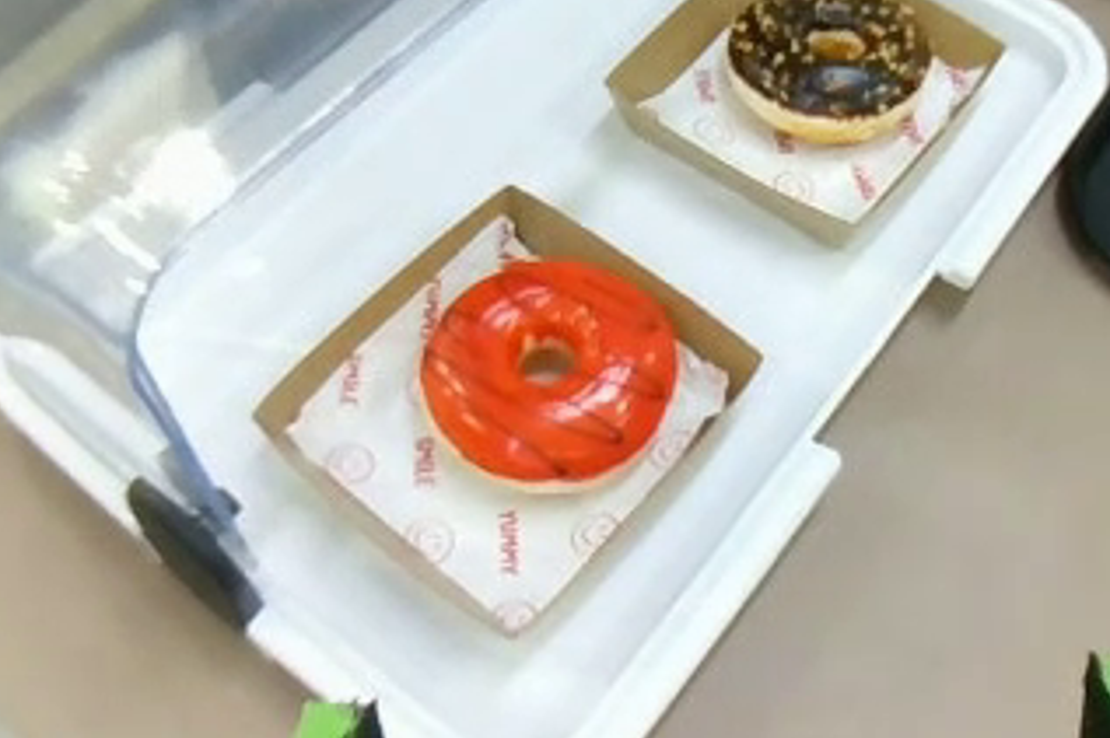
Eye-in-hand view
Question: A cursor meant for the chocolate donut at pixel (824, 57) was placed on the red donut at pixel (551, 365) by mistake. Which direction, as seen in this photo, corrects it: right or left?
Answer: right

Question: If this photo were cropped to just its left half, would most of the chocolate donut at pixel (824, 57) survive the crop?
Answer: no

